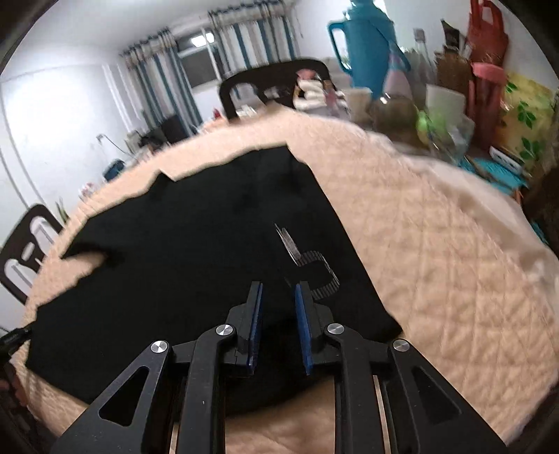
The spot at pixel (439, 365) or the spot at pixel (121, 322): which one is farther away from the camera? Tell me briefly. It would be the spot at pixel (121, 322).
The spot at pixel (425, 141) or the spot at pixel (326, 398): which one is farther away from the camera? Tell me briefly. It would be the spot at pixel (425, 141).
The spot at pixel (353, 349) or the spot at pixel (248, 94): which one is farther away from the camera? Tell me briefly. It would be the spot at pixel (248, 94).
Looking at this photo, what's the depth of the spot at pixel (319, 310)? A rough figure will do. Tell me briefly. 9 cm or so.
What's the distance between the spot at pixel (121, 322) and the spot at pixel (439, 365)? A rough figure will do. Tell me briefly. That's roughly 28 cm.
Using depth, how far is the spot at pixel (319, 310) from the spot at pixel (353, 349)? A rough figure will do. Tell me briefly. About 3 cm.
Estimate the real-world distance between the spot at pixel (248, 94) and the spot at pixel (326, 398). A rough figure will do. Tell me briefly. ~439 cm
